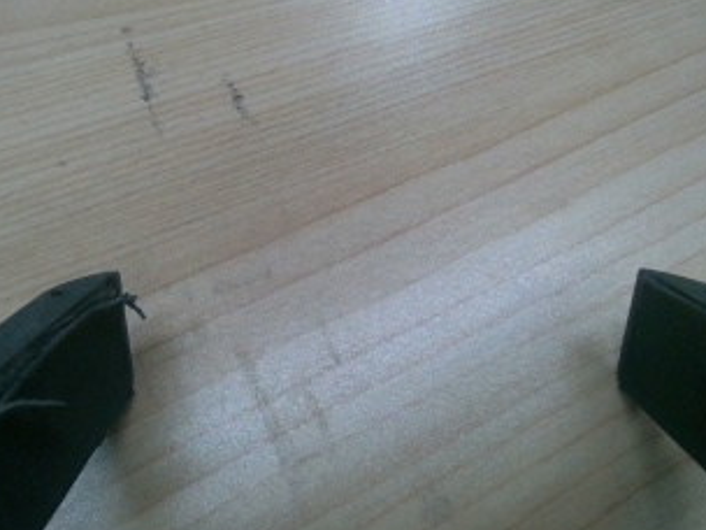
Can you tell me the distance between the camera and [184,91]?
128 millimetres

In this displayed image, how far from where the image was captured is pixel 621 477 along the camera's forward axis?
9.5 cm

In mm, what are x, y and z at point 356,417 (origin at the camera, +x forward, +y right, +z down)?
(97, 1, 29)

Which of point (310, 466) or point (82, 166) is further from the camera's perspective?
point (82, 166)

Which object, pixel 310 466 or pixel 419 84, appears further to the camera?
pixel 419 84

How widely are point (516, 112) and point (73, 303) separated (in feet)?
0.37

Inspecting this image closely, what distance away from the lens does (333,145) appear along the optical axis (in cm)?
12.4

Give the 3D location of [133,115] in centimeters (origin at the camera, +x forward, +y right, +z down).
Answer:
(12.4, -5.6, -3.8)

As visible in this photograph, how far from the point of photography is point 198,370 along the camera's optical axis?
0.10 m

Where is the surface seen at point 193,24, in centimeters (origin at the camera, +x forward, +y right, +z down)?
(13.9, -4.5, -6.8)

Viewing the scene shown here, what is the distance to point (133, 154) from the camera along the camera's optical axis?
0.12 m

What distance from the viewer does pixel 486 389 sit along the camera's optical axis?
10.0cm

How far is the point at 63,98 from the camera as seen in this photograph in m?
0.13

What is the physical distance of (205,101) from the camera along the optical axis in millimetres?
127

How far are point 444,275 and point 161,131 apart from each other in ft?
0.25

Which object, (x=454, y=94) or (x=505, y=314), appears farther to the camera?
(x=454, y=94)

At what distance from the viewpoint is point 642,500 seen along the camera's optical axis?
94 millimetres

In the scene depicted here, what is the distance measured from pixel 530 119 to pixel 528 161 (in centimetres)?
1.3

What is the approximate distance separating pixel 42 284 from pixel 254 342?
0.05m

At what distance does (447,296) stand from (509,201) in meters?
0.03

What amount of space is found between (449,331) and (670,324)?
3.9 cm
